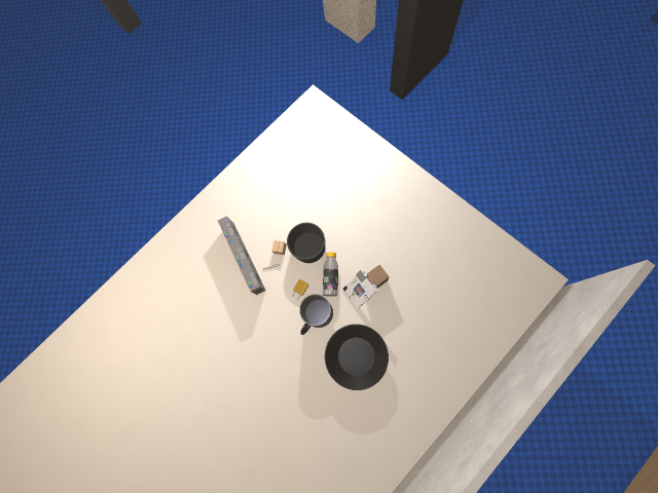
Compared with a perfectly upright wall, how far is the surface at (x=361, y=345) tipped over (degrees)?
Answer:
89°
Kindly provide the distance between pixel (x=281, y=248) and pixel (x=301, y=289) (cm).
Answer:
14.7 centimetres
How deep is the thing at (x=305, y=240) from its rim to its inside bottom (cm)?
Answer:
7.5 centimetres
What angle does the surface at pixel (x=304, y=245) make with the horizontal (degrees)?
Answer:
0°
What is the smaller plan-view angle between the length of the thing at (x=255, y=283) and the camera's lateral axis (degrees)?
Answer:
62°
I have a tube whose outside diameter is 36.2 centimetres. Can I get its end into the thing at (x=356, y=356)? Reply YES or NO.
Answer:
NO
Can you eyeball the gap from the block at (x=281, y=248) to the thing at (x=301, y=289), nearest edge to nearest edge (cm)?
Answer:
9.7 centimetres
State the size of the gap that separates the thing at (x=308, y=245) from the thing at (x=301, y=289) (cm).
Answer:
5.5 centimetres
